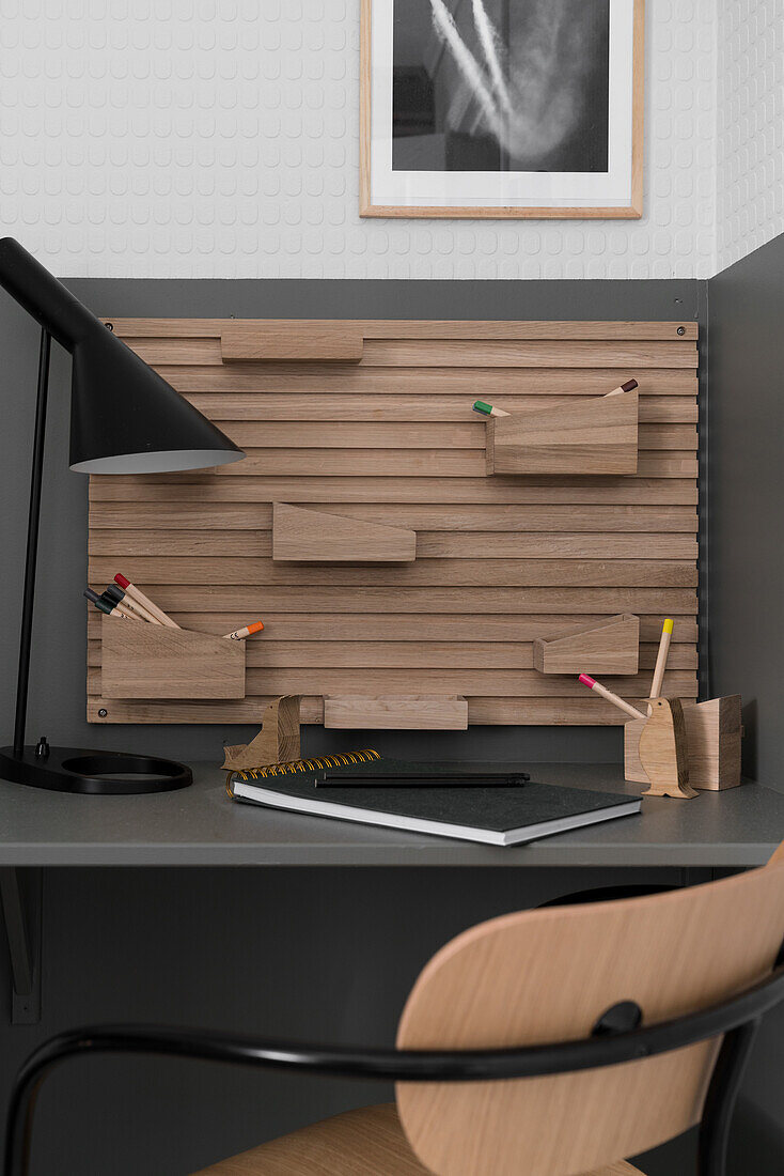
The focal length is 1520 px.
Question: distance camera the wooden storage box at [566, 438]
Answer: Approx. 1.57 meters.

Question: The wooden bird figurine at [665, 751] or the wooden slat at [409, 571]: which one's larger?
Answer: The wooden slat.

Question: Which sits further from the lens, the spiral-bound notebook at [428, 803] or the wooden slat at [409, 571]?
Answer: The wooden slat.

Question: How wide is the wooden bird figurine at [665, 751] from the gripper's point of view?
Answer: Approx. 0.04 meters.

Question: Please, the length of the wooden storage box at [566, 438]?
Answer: Approx. 0.16 meters.

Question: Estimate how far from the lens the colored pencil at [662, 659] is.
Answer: Approx. 1.56 meters.

